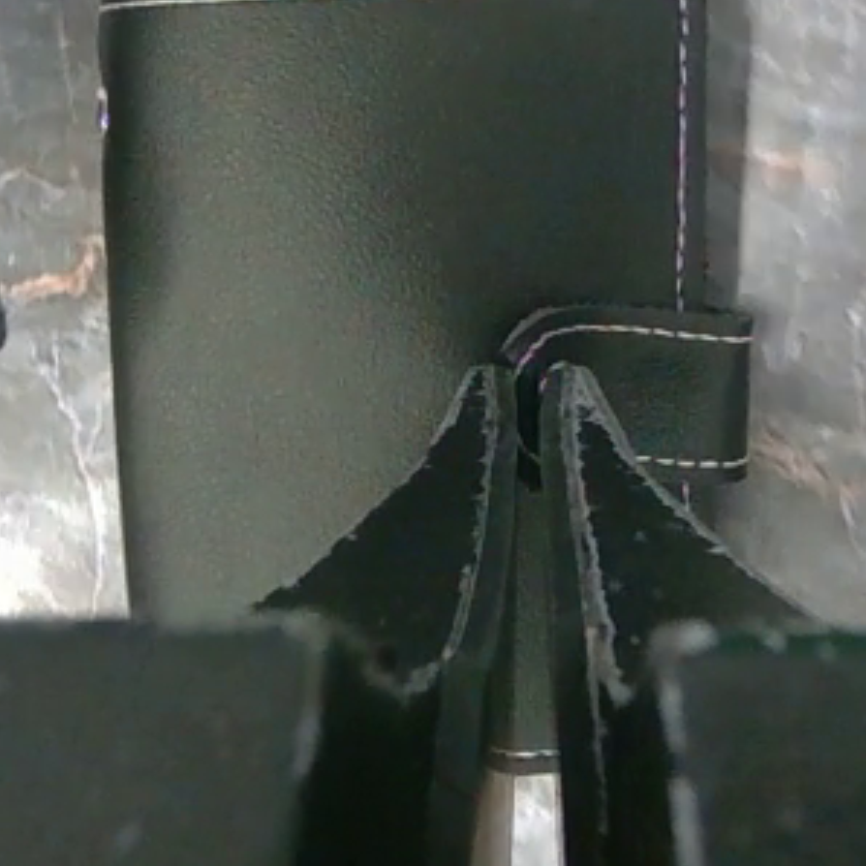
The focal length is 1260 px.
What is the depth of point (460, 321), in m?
0.16
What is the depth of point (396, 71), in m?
0.15
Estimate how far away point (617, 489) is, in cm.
10.2
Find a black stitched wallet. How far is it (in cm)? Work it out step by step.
Location: (411, 132)
Edge pixels: (111, 305), (702, 253)
Size in pixels = sqrt((702 - 111)^2 + (305 - 253)^2) = 593 px
Real size ≈ 7.9 cm
Depth = focal length * real size / size in pixels = 1260 * 7.9 / 593 = 16.8 cm
